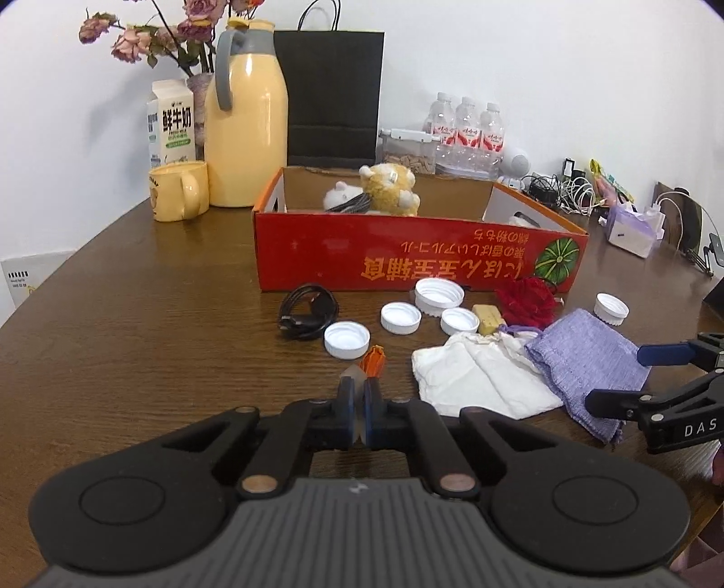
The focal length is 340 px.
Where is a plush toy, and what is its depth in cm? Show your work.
Position in the image: (388, 182)
Edge pixels: (363, 189), (411, 189)
Span in pixels = 411 − 363 = 48 px
Real span ≈ 5.1 cm
Depth = focal length × real span ÷ span in pixels = 340 × 5.1 ÷ 48 = 36.1 cm
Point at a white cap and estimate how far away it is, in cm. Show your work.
Position in the image: (345, 339)
Edge pixels: (324, 340), (369, 340)
Span in pixels = 369 − 324 = 45 px
Real span ≈ 3.0 cm
Depth = focal length × real span ÷ span in pixels = 340 × 3.0 ÷ 45 = 22.7 cm
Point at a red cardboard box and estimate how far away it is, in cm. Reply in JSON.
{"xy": [461, 237], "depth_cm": 27.2}
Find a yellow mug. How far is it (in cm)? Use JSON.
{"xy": [179, 187], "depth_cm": 40.8}
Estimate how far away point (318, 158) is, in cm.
60.4
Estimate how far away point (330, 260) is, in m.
0.270
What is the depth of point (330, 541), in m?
0.044
